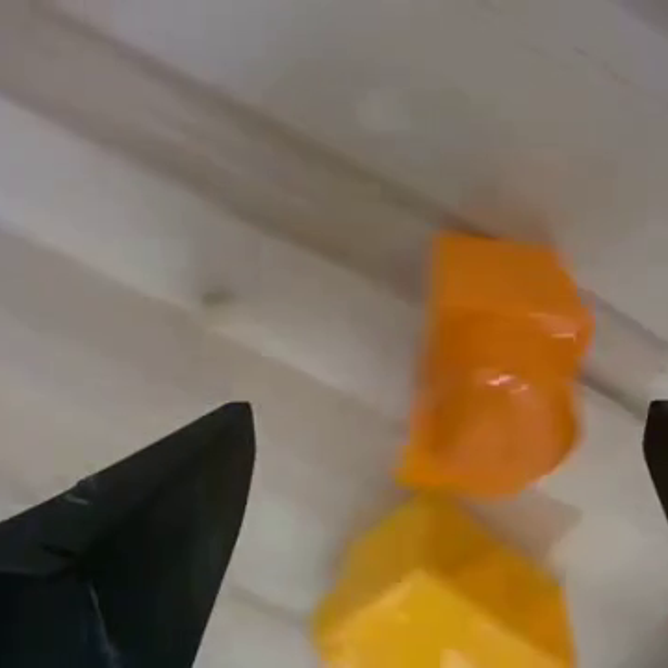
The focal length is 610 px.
1. If you stood opposite the camera facing the lens, which side is the yellow block at (438, 603) on, left or right?
left
2. Which side of the photo is the yellow block at (438, 603) not on, right or left?
left
